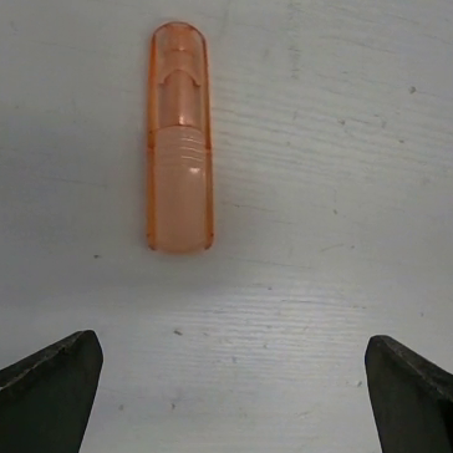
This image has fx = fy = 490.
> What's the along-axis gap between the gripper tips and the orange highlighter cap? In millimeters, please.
Approximately 83 mm
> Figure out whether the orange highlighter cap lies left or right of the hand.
Left
